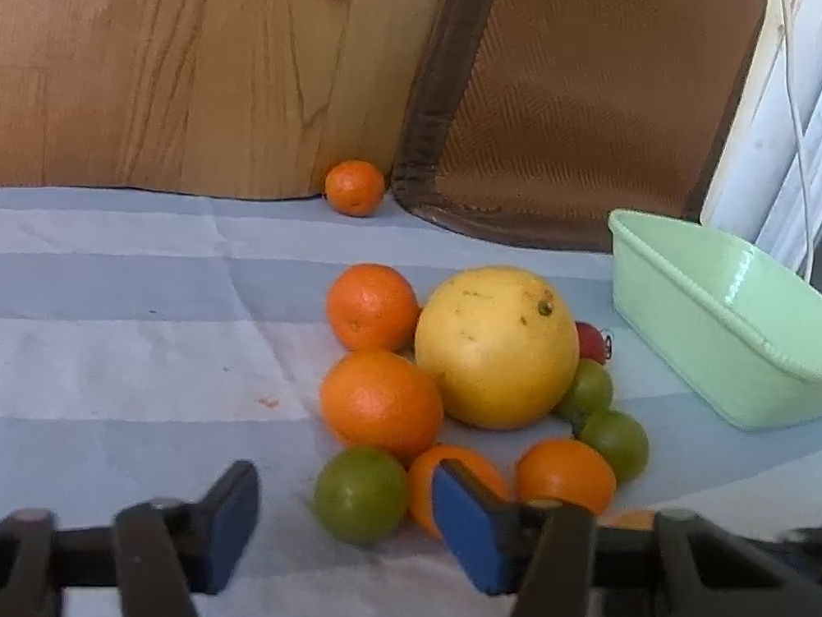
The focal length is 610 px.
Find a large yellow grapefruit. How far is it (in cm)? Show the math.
Pixel: (496, 333)
Opposite edges: (455, 274), (540, 416)
Apparent size = sqrt((540 - 455)^2 + (416 - 274)^2) = 165 px
Real size: about 6.2 cm
Distance from the camera = focal length * real size / apparent size = 610 * 6.2 / 165 = 22.9 cm
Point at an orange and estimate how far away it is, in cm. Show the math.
Pixel: (378, 399)
Opposite edges: (322, 383), (441, 420)
Apparent size = sqrt((441 - 322)^2 + (420 - 383)^2) = 125 px
Real size: about 4.0 cm
Distance from the camera = focal length * real size / apparent size = 610 * 4.0 / 125 = 19.5 cm
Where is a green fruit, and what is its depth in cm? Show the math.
Pixel: (360, 499)
Opposite edges: (351, 542), (372, 447)
Apparent size = sqrt((372 - 351)^2 + (542 - 447)^2) = 97 px
Real size: about 2.8 cm
Distance from the camera = focal length * real size / apparent size = 610 * 2.8 / 97 = 17.6 cm
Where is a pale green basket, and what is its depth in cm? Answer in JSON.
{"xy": [742, 329], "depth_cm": 24.9}
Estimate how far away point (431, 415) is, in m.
0.191
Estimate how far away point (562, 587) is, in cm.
7.4
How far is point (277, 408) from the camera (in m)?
0.219
